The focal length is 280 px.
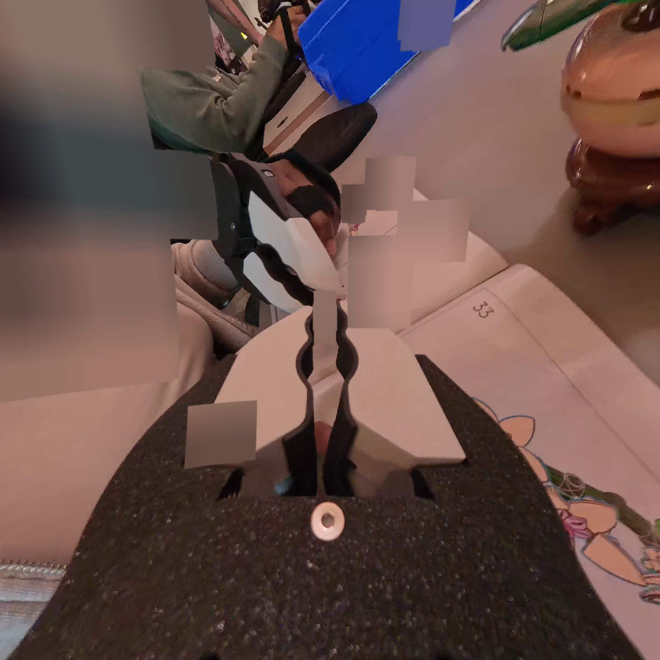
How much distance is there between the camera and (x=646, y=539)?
0.286 ft

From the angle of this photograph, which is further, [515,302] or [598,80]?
[515,302]

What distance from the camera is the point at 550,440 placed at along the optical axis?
0.368 feet

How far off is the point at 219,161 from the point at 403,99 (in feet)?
0.966

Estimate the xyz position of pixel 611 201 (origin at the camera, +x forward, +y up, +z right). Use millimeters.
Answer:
(126, 58, 128)

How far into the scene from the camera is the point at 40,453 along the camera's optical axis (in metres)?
0.163

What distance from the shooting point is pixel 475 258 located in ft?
0.572

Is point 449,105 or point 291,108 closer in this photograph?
point 449,105

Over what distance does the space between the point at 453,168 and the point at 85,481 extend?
34.3cm

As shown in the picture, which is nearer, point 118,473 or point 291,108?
point 118,473

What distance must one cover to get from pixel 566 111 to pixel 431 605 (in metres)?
0.179

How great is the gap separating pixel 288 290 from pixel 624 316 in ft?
0.555

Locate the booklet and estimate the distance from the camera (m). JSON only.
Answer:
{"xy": [500, 356], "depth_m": 0.138}

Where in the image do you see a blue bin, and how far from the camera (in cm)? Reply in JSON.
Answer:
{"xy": [356, 46], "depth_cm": 37.3}

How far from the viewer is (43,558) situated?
0.458 feet

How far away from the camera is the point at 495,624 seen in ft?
0.128

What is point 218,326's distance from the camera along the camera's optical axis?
1.098 feet

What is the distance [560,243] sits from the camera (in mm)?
149

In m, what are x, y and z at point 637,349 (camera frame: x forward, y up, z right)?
(0.110, -0.008, 0.122)

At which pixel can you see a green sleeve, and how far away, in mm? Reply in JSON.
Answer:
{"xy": [207, 103], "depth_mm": 741}
